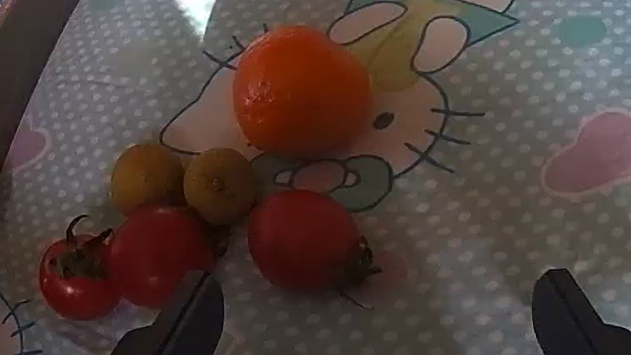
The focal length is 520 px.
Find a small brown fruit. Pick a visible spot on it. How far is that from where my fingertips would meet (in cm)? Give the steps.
Where the fingertips would meet: pixel (384, 282), depth ≈ 12.9 cm
Small brown fruit: pixel (220, 176), depth ≈ 14.7 cm
Forward = object depth − fingertip depth = 14.7 − 12.9 = 1.8 cm
Right of the fingertips ≈ -4.8 cm
Down from the fingertips ≈ -2.6 cm
Total distance = √(forward² + right² + down²) = √(1.8² + (-4.8)² + (-2.6)²) = 5.7 cm
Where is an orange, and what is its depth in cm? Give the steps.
Pixel: (299, 89)
Edges: (232, 92), (371, 92)
Size in pixels = 371 − 232 = 139 px
Real size ≈ 4.2 cm
Depth = focal length × real size / size in pixels = 520 × 4.2 / 139 = 15.7 cm
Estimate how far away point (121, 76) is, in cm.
18.7
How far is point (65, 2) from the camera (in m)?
0.207
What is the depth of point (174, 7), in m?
0.201
